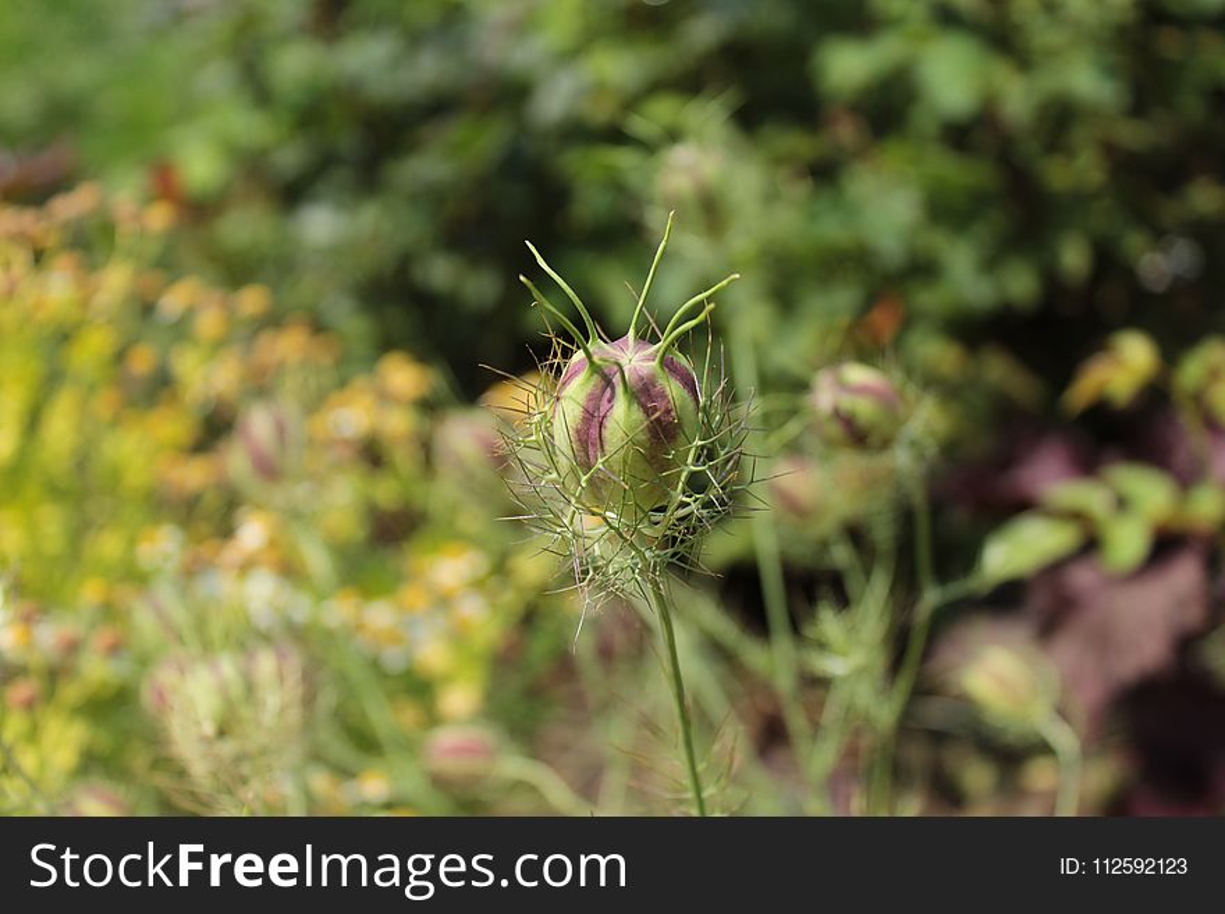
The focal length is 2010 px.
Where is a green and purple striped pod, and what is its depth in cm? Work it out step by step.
Pixel: (625, 423)
Endpoints: (610, 509), (639, 340)
Size in the image = √((639 - 610)² + (509 - 340)²) = 171 px
True size ≈ 2.2 cm
Distance = focal length · true size / size in the image = 2010 · 2.2 / 171 = 25.9 cm
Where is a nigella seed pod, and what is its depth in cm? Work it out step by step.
Pixel: (625, 441)
Endpoints: (614, 591), (670, 216)
Size in the image = √((670 - 614)² + (591 - 216)²) = 379 px
True size ≈ 5.1 cm
Distance = focal length · true size / size in the image = 2010 · 5.1 / 379 = 27.0 cm
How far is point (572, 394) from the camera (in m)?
0.260
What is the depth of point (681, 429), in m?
0.264
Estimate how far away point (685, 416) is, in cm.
26.3
